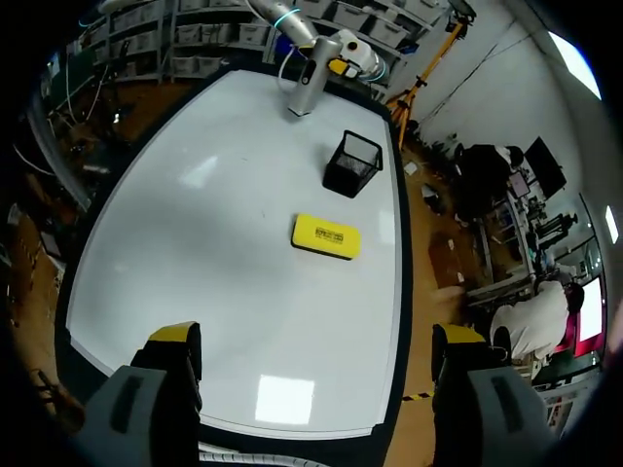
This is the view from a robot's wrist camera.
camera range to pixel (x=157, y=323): 20.5 centimetres
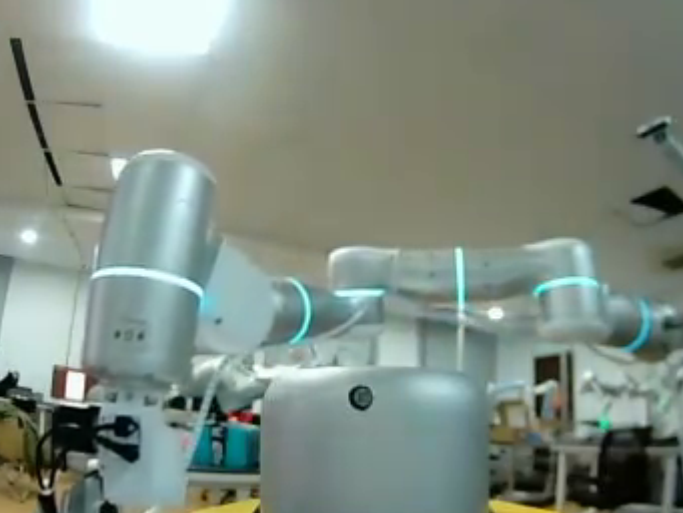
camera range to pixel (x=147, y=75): 206.4 centimetres
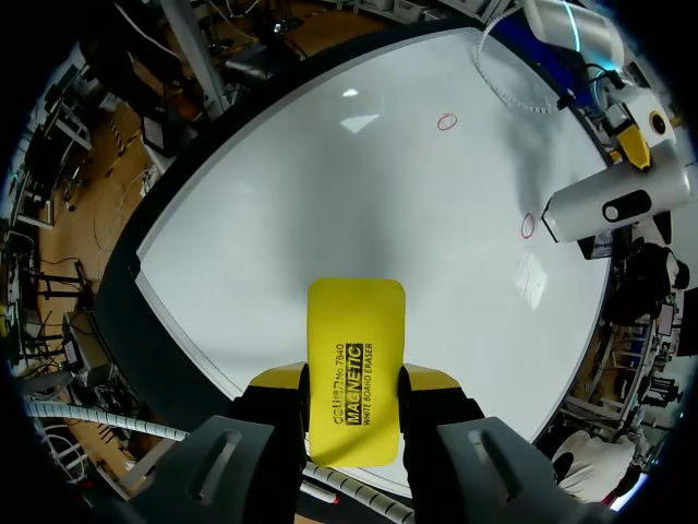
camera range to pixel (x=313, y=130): 20.2 centimetres
